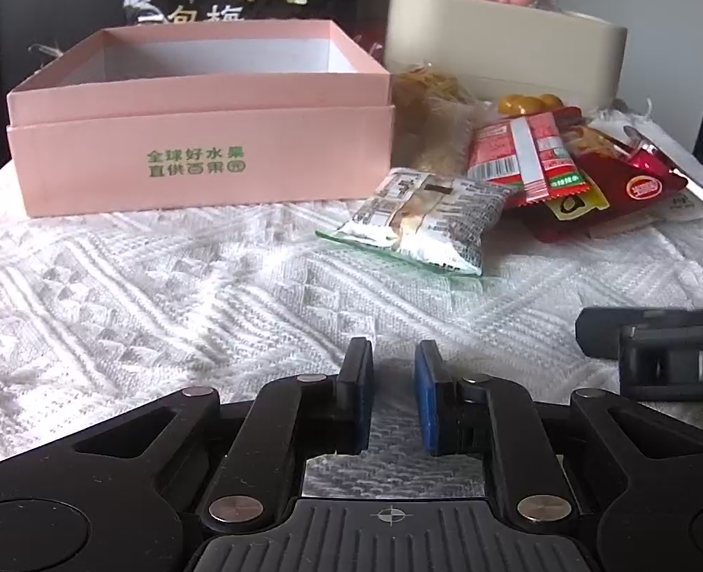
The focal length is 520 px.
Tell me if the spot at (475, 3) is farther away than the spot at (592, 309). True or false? true
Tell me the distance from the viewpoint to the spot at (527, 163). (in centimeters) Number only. 25.8
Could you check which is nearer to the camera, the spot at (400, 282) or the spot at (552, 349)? spot at (552, 349)
